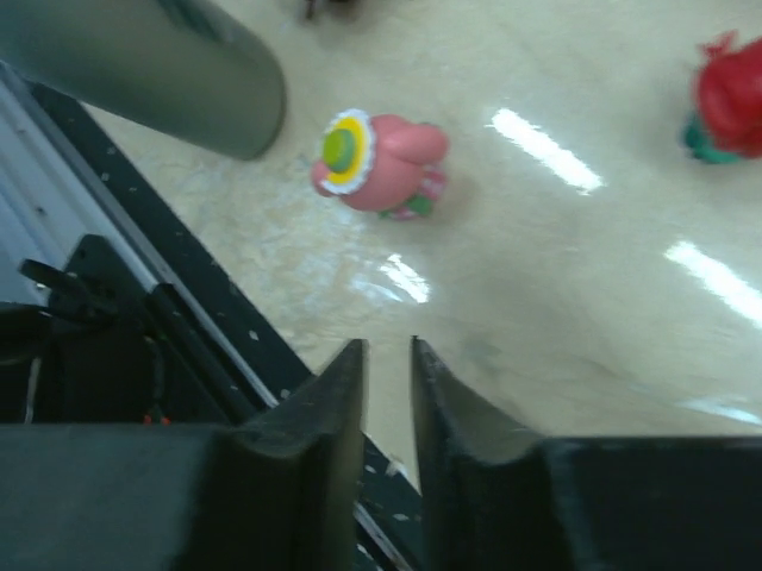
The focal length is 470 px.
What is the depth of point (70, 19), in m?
0.160
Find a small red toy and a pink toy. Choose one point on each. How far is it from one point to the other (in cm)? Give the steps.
Small red toy: pixel (723, 133), depth ≈ 13.8 cm
Pink toy: pixel (379, 163), depth ≈ 17.3 cm
Offset across the image ≈ 10.3 cm
Depth offset = 17.3 - 13.8 = 3.5 cm
Straight-line distance = √(offset across the image² + depth offset²) = √(10.3² + 3.5²) = 10.9 cm
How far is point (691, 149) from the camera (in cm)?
17.7
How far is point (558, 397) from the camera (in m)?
0.196
